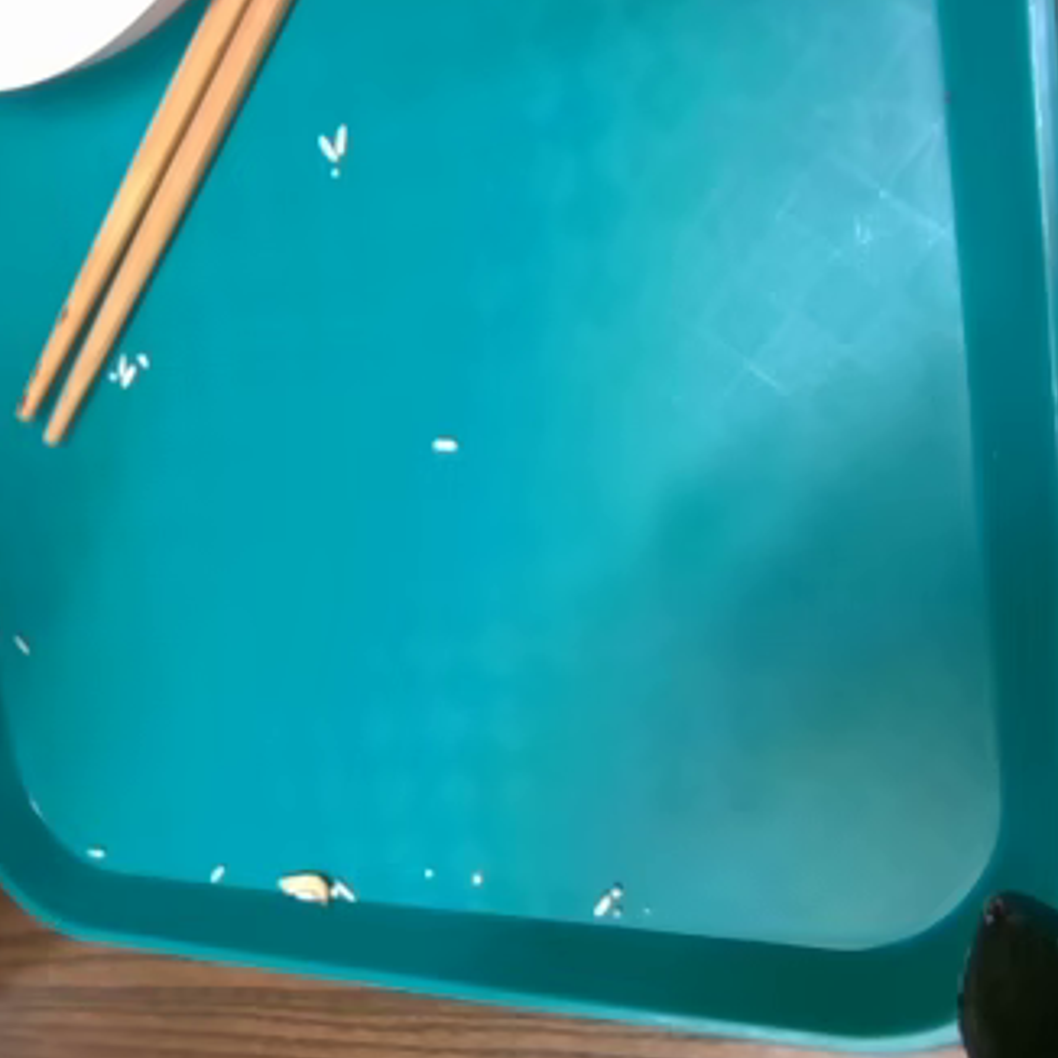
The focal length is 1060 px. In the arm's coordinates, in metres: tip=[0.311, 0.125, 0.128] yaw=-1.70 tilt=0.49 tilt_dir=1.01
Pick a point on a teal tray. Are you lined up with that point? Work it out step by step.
Teal tray: pixel (653, 650)
Spot straight below the gripper: (745, 600)
Gap right in the image ≈ -0.018 m
Gap up in the image ≈ -0.013 m
Image right, in the arm's axes = (cos(yaw), sin(yaw)) = (cos(-1.70), sin(-1.70)) = (-0.129, -0.992)
Image up, in the arm's axes = (-sin(yaw), cos(yaw)) = (0.992, -0.129)
Move = gap right × image right + gap up × image up = -0.018 × (-0.129, -0.992) + (-0.013) × (0.992, -0.129) = (-0.011, 0.020) m
New position = tip + move = (0.311, 0.125) + (-0.011, 0.020) = (0.300, 0.145) m
Distance to move = √((-0.011)² + 0.020²) = 0.023 m
Lined up (within 0.02 m)? 0.023 ≥ 0.02, so no
